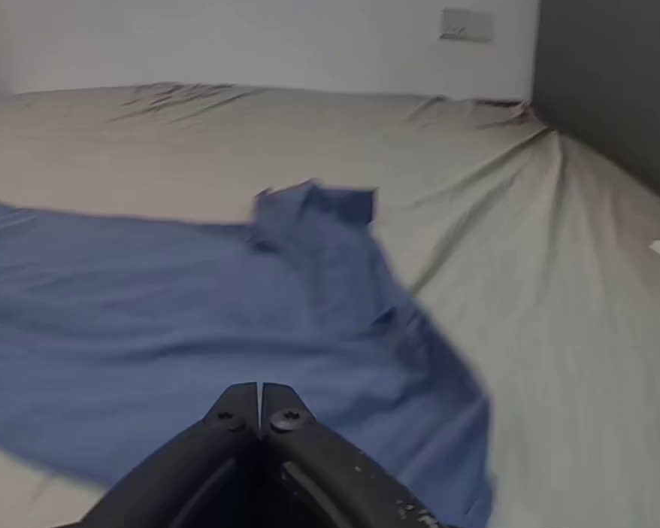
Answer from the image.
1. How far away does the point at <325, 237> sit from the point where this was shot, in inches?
Maybe 18.3 inches.
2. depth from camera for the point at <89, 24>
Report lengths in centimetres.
Its depth is about 118.6 centimetres.
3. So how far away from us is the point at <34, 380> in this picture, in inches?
That's 11.2 inches.
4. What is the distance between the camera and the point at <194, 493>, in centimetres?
It's about 6.8 centimetres away.
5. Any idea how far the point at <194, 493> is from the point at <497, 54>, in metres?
Roughly 1.512 metres.
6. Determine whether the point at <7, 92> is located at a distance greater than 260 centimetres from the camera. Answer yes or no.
No
